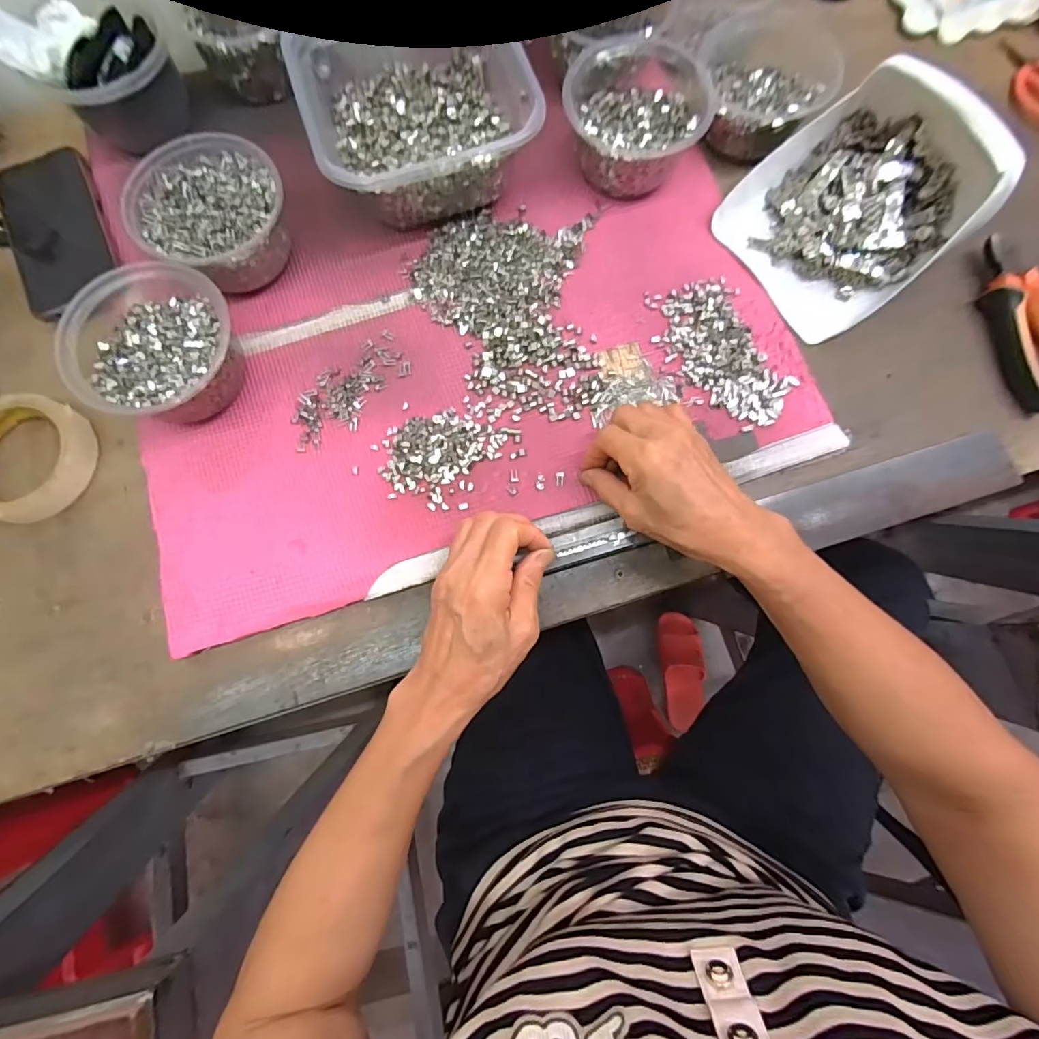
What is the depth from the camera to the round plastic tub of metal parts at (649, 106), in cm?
41.2
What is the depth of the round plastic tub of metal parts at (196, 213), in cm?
39.4
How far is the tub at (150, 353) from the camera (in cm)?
36.8
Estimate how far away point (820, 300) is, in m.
0.348
